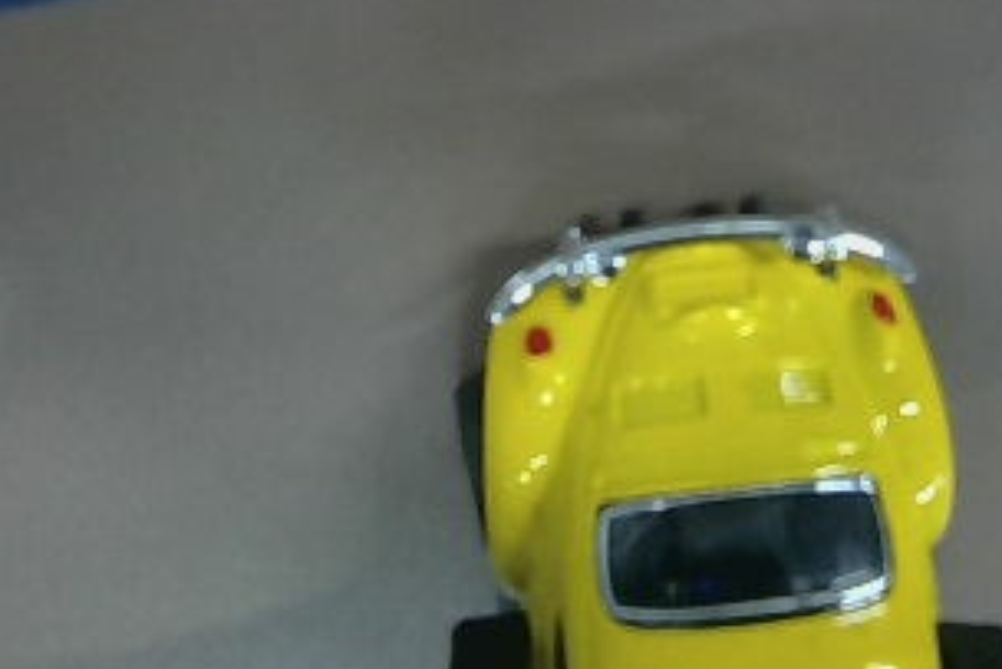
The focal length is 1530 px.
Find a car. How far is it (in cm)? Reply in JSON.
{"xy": [713, 456], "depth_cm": 14.0}
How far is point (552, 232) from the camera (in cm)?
16.1
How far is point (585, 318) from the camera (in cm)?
14.9
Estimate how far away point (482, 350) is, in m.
0.165
